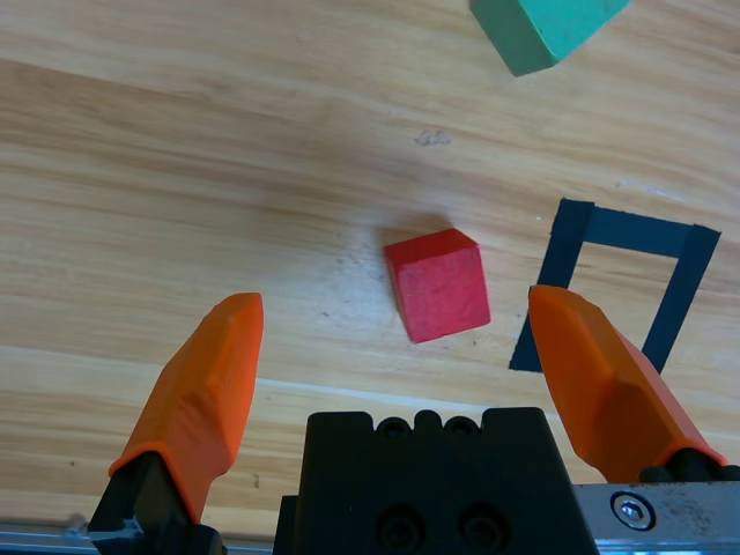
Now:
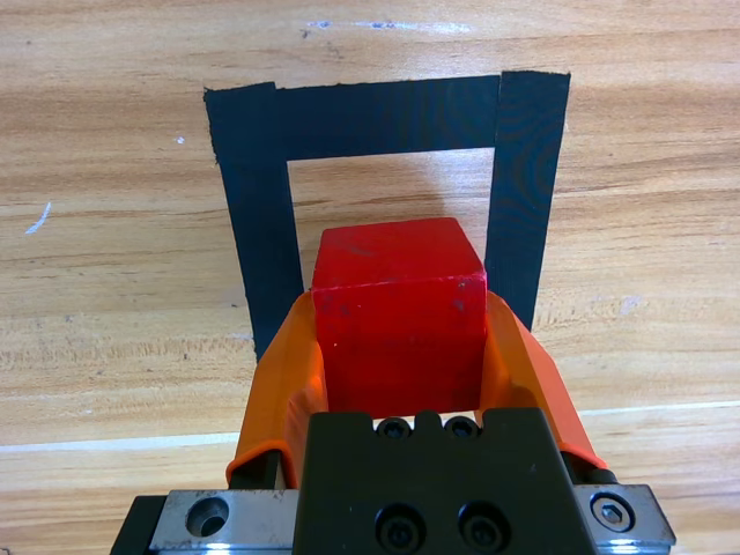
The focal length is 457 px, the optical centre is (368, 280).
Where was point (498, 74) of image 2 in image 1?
[692, 225]
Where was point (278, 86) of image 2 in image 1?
[595, 205]
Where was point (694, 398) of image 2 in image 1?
[736, 432]
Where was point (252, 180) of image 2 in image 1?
[562, 247]
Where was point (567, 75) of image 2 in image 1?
[719, 232]
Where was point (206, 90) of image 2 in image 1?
[563, 198]
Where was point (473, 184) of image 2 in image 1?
[662, 274]
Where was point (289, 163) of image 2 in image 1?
[584, 243]
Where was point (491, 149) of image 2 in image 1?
[677, 259]
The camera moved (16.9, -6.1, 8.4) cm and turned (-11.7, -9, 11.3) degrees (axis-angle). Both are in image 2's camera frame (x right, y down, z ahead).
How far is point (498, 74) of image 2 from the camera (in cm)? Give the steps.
In image 1: (692, 225)
Lens distortion: small
Corrected for the turn = (692, 225) rotated by (11.7, 9, -11.3) degrees = (811, 25)
Parallax in x = 811 - 498 = 313 px
Pixels from centre = 811 - 368 = 443 px
Depth = (focal length * move right - pixels from centre * move ahead) / parallax = (457 * 16.9 - 443 * 8.4) / 313 = (7723.3 - 3721.2) / 313 = 4002.1 / 313 = 12.8 cm
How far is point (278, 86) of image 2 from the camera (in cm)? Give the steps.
In image 1: (595, 205)
Lens distortion: small
Corrected for the turn = (595, 205) rotated by (11.7, 9, -11.3) degrees = (680, 32)
Parallax in x = 680 - 278 = 402 px
Pixels from centre = 680 - 368 = 312 px
Depth = (focal length * move right - pixels from centre * move ahead) / parallax = (457 * 16.9 - 312 * 8.4) / 402 = (7723.3 - 2620.8) / 402 = 5102.5 / 402 = 12.7 cm
